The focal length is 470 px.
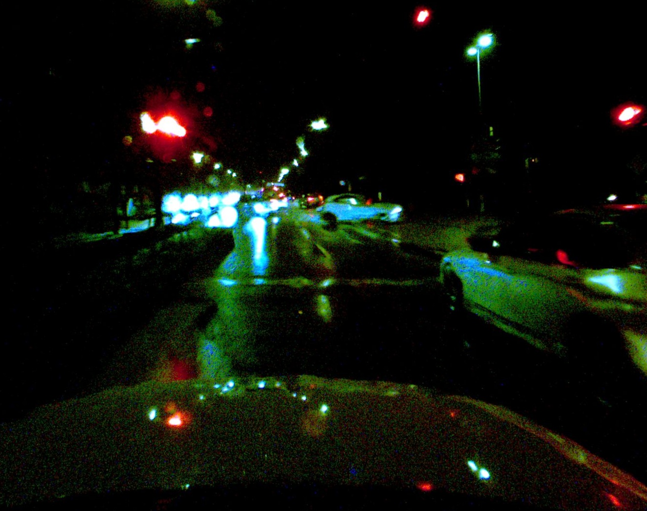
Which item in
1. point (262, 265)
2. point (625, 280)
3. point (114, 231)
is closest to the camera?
point (625, 280)

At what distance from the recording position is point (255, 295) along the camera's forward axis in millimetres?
7411

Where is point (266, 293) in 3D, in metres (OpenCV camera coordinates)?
(-0.94, 0.59, 7.62)

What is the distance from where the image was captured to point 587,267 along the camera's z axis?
157 inches

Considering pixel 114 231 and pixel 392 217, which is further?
pixel 392 217

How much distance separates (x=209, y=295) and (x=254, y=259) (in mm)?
4233

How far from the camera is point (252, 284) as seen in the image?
841 centimetres

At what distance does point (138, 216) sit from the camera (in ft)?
63.1

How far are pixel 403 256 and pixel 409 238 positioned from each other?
468cm

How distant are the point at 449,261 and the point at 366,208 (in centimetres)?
1736

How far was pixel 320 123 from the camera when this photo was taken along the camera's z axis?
60.5m

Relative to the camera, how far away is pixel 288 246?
1450 cm

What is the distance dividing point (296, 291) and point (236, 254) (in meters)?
5.32

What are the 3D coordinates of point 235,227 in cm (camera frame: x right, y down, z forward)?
(-431, -131, 2245)

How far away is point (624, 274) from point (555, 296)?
658 mm

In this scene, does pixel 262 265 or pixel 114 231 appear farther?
pixel 114 231

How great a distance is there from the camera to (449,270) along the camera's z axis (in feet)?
21.6

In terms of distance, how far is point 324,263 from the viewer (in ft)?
36.1

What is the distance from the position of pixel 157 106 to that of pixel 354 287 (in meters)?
7.20

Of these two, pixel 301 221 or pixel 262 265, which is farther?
pixel 301 221

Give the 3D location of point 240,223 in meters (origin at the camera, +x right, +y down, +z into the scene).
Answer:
(-4.54, -1.67, 25.28)

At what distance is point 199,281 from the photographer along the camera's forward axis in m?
8.61

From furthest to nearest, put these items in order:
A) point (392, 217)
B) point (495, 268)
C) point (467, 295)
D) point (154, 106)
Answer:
point (392, 217) > point (154, 106) > point (467, 295) > point (495, 268)
